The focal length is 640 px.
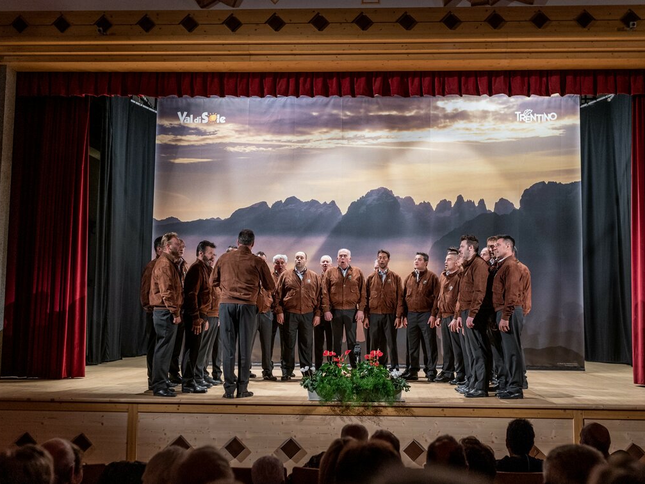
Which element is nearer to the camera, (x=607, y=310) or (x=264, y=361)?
(x=264, y=361)

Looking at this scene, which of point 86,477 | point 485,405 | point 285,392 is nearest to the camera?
point 86,477

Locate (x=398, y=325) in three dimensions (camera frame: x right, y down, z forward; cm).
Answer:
(97, 108, 816)

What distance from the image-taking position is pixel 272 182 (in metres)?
9.72

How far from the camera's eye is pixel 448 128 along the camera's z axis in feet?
31.1

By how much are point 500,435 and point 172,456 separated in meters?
3.94

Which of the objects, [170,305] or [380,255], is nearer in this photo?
[170,305]

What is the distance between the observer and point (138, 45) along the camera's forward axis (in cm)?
715

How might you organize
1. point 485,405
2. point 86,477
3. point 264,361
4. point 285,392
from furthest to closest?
point 264,361
point 285,392
point 485,405
point 86,477

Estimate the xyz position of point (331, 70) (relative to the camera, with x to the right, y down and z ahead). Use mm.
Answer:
(106, -1995, 7405)

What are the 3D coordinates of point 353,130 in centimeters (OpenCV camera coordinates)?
(47, -169, 964)

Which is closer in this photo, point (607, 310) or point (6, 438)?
point (6, 438)

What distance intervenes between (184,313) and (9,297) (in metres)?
2.34

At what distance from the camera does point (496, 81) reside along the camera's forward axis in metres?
7.31

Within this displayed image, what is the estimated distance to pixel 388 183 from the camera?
9560 mm

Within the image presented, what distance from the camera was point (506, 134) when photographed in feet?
30.6

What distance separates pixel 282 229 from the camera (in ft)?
32.1

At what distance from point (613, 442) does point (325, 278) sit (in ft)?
13.3

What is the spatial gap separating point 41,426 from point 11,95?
4.05 metres

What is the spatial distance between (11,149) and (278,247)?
12.6 ft

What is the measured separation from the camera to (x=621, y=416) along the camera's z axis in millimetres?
5320

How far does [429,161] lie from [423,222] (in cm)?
91

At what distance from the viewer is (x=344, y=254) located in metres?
8.32
